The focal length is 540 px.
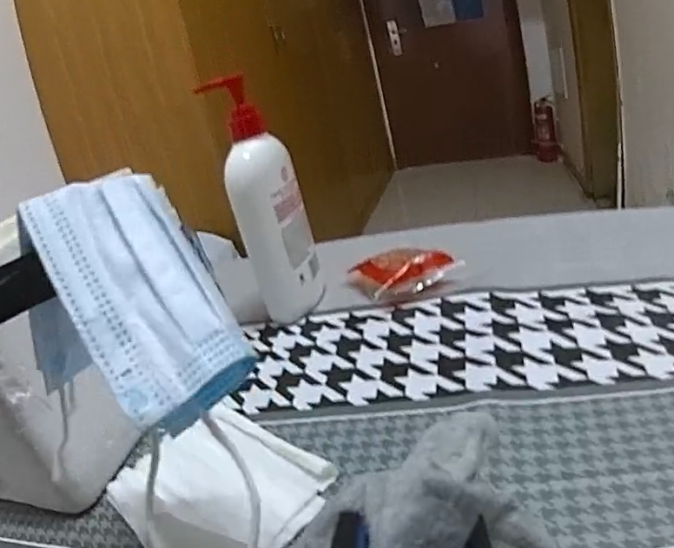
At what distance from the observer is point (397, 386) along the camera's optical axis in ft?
1.02

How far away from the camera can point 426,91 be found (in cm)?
365.4

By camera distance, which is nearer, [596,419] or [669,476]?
[669,476]

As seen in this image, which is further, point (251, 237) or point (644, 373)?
point (251, 237)

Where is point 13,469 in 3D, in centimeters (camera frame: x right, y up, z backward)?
(-20.2, -10.4, -26.5)

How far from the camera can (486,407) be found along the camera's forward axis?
269 millimetres

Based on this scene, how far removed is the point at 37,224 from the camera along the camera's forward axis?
0.506ft

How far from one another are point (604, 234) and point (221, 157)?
4.072 feet

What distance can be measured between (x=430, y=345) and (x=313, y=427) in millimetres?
98

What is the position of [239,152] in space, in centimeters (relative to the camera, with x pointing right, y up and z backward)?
(-7.3, 9.1, -38.3)

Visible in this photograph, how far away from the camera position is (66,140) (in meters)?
1.54

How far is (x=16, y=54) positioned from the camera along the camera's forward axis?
4.540 feet

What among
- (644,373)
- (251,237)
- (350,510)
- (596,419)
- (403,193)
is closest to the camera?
(350,510)

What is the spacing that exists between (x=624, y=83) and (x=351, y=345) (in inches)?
72.33

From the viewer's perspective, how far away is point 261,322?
44.0 centimetres

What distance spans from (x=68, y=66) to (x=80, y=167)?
0.34 m

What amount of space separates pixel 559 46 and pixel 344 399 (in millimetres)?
3184

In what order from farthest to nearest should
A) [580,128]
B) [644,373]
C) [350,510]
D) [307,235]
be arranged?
[580,128] > [307,235] > [644,373] > [350,510]

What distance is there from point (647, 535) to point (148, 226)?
222mm

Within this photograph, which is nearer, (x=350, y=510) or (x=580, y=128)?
(x=350, y=510)

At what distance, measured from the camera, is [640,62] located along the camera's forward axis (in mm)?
1447

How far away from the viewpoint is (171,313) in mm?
152

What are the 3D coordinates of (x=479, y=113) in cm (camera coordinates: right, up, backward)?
(97.9, 119.3, -363.4)
